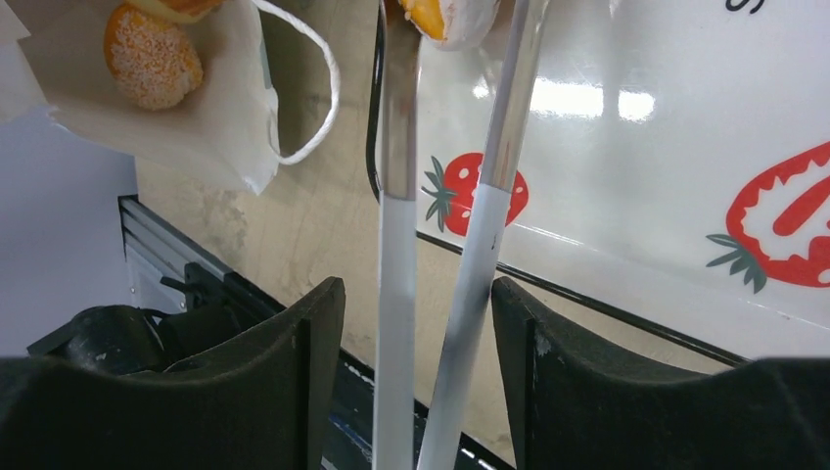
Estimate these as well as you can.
the strawberry-print white tray at 669,217 approach depth from the gripper tips (inches) = 1.4
the strawberry-print white tray at 669,217 offset from gripper (L/R) (inches; count right as positive) = 4.1
forward gap from the jaw tips along the gripper's axis to the bun at 154,64 (inches) = 7.6
lateral move to align with the bun at 154,64 (inches; count right as positive) = -7.2
